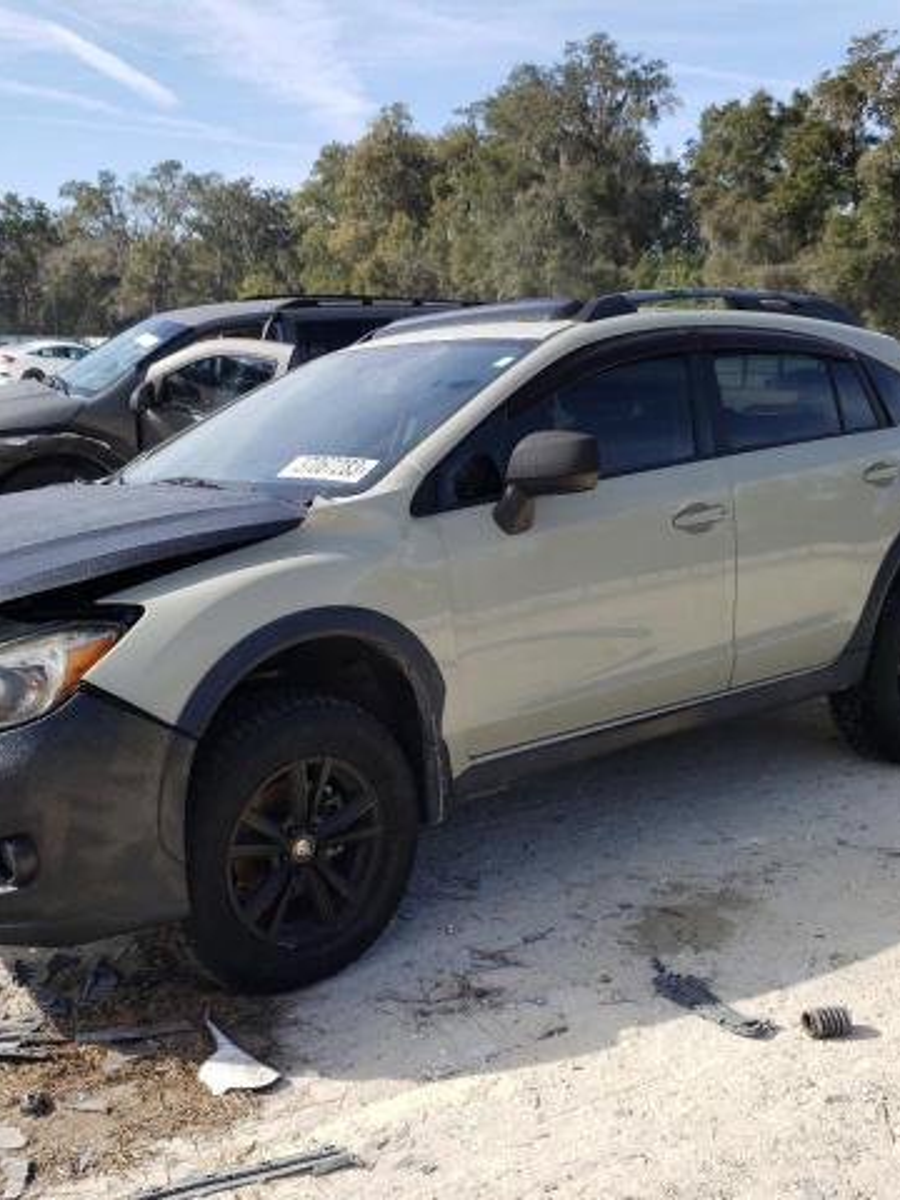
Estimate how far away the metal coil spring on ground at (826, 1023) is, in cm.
327.1
